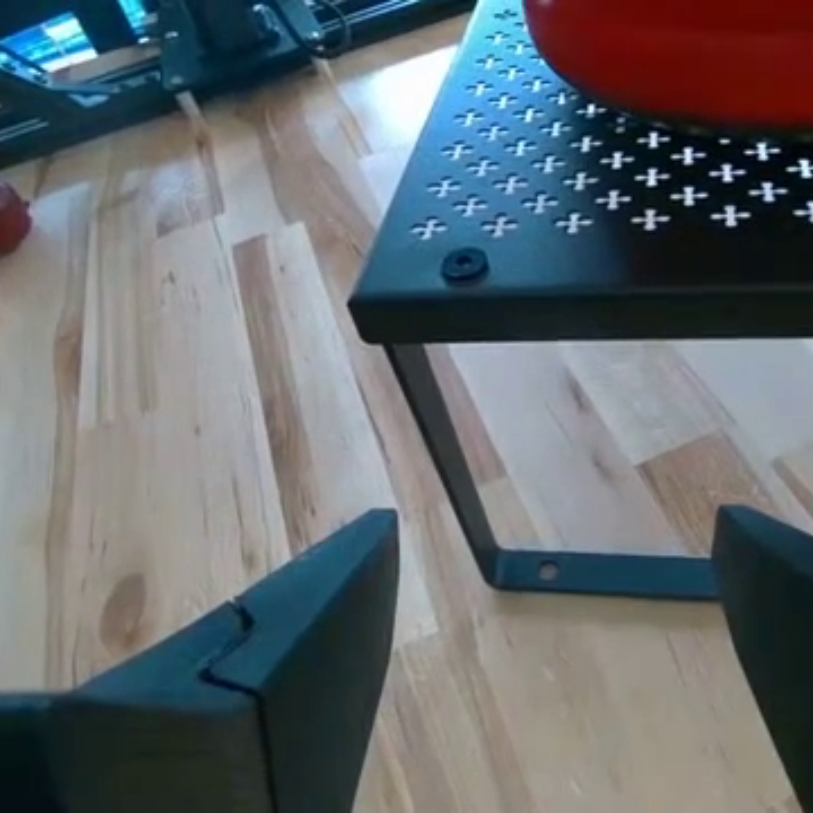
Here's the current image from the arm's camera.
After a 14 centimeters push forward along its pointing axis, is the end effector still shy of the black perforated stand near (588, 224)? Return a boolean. false
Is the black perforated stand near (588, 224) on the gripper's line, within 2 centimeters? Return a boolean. false
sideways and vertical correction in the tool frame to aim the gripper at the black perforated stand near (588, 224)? right: 0.8 centimeters / up: 3.7 centimeters
